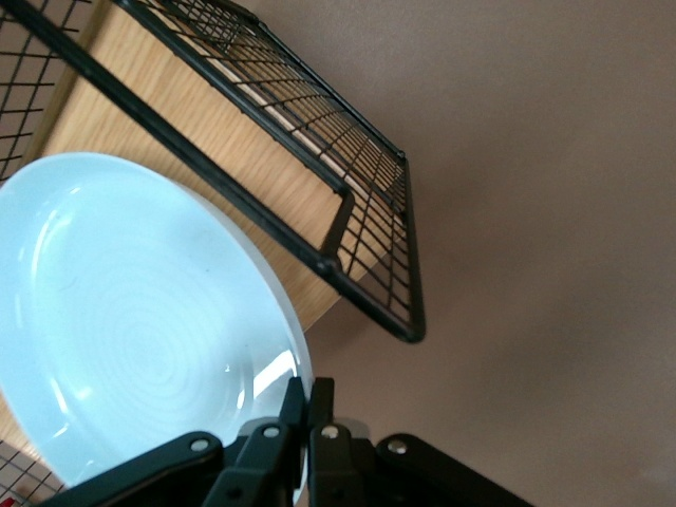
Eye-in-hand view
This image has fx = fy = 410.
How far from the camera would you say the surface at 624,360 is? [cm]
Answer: 36.0 centimetres.
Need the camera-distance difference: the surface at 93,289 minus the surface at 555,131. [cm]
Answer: -10.9 centimetres.
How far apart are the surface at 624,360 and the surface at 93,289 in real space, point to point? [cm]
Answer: 41.3 centimetres.
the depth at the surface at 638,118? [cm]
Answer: 28.7 centimetres.
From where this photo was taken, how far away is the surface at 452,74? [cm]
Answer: 29.3 centimetres.
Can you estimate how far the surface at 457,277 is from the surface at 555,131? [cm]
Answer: 13.5 centimetres.
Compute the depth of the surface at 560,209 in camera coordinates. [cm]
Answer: 31.9 centimetres.
